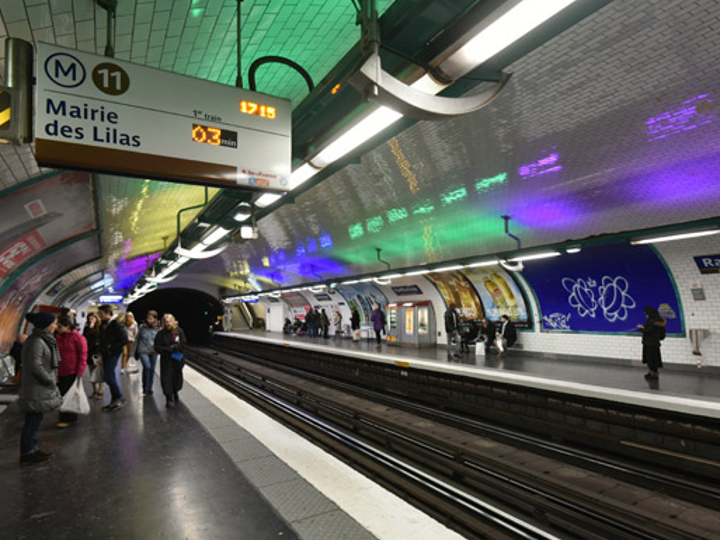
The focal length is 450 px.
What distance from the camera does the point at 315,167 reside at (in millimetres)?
3852

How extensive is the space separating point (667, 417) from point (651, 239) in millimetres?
3087

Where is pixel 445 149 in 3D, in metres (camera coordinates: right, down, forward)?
(1.38, -1.91, 7.18)

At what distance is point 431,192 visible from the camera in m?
9.04

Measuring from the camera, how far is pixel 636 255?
987cm

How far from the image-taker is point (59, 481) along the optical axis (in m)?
4.36

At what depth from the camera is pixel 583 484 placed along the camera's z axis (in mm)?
5926

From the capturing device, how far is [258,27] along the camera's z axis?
4.34 meters

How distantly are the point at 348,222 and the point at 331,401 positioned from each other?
460 centimetres

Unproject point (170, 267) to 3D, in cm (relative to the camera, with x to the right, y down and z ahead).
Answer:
(-593, -5, 1467)

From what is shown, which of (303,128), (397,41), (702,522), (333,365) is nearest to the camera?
(397,41)

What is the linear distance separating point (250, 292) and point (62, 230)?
2125 centimetres

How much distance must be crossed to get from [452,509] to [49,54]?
18.0 ft

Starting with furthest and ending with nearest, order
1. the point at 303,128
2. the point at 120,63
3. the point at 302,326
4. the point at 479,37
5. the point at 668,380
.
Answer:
the point at 302,326
the point at 668,380
the point at 303,128
the point at 120,63
the point at 479,37

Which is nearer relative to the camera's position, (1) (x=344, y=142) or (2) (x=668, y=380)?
(1) (x=344, y=142)

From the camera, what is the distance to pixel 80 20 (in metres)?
3.56

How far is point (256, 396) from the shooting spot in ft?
43.0

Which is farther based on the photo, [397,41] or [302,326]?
[302,326]

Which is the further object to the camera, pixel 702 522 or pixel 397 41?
pixel 702 522

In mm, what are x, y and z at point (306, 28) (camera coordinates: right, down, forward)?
(-505, -2344, 4554)

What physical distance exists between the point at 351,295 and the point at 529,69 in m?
18.2

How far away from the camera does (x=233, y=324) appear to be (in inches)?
1691

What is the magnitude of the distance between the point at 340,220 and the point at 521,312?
6.33 metres
